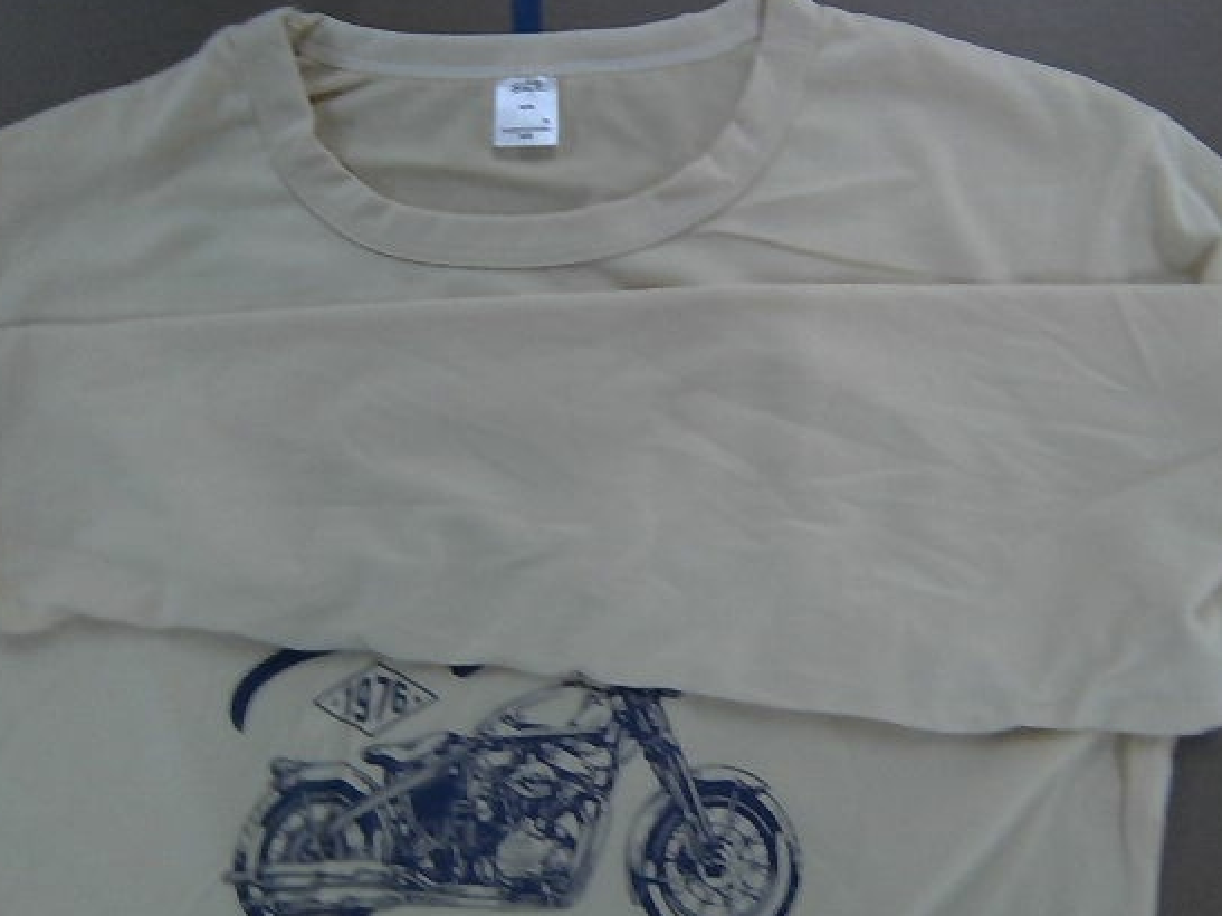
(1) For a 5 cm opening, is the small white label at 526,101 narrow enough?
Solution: yes
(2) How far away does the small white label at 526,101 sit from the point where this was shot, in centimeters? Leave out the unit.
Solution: 34.7
